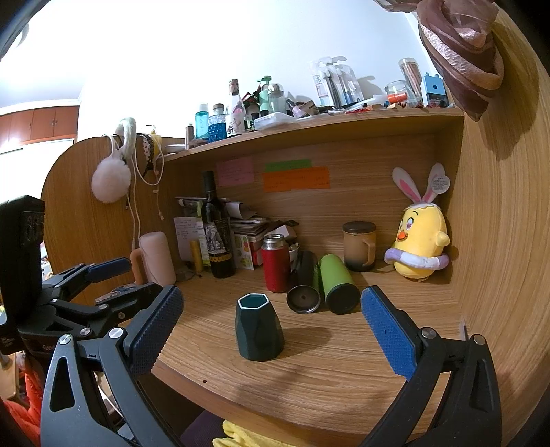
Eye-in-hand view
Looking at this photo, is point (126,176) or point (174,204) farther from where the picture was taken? point (174,204)
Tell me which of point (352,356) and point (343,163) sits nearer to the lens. point (352,356)
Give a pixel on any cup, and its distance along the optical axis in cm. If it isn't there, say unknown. (259,332), 26.8cm
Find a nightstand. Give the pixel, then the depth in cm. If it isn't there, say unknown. unknown
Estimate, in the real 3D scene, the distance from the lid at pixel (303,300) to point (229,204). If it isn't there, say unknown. 34.3cm
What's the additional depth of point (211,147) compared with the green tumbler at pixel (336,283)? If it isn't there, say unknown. 10.2cm
